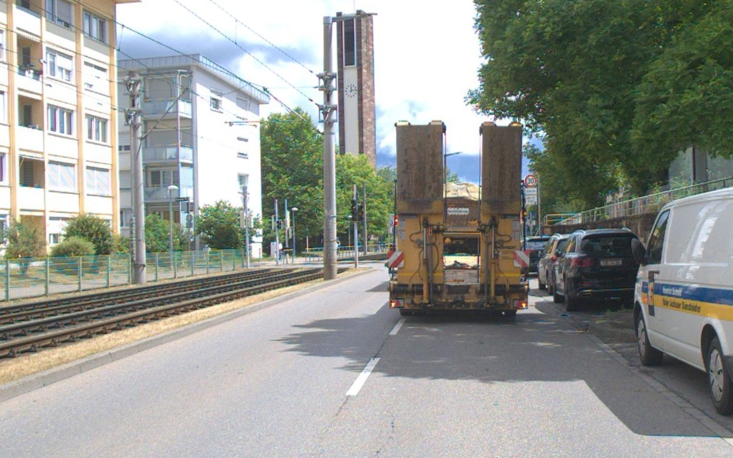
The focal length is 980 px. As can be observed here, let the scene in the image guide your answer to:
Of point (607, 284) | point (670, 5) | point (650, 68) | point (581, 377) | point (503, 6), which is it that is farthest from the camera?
point (607, 284)

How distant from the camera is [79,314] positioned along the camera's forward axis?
2546cm

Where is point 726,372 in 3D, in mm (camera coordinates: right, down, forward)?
(3194, 1216, 8436)

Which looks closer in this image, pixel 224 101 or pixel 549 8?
pixel 549 8

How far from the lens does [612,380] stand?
34.6ft

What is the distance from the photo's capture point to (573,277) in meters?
19.9

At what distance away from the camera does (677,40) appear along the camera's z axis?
545 inches

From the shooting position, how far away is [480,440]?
24.7 feet

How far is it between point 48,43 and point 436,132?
36636 millimetres

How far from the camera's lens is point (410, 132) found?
1719cm

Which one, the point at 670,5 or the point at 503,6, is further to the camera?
the point at 503,6

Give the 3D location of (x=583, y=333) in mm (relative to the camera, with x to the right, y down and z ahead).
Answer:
(3523, 1624, 15674)

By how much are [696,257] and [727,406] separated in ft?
5.29

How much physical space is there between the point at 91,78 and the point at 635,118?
1747 inches

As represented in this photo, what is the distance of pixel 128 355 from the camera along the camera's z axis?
12.9 m

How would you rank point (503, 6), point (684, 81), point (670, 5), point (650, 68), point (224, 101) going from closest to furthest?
point (684, 81), point (650, 68), point (670, 5), point (503, 6), point (224, 101)

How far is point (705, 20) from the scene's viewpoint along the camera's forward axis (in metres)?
13.1

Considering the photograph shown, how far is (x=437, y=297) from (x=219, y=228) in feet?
172

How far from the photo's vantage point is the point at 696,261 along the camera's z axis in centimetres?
930

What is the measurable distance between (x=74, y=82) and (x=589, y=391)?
46341mm

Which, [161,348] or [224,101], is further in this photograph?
[224,101]

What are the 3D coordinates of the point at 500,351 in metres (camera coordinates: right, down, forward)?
(1.87, 1.64, 13.58)

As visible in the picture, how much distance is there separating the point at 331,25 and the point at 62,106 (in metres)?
18.8
